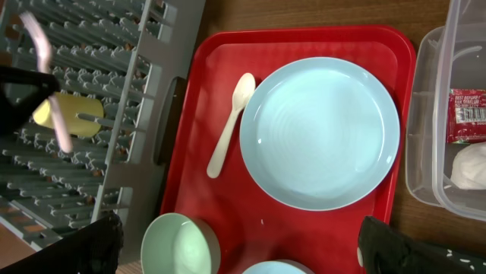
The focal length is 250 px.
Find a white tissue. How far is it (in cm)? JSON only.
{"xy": [468, 178], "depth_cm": 22.0}
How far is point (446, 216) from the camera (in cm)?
24.5
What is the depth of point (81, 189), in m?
0.439
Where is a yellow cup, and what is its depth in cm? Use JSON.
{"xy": [74, 105], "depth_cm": 41.3}
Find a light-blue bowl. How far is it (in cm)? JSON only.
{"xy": [320, 130], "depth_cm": 30.1}
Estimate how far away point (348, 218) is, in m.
0.281
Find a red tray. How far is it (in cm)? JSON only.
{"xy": [266, 231], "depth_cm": 32.0}
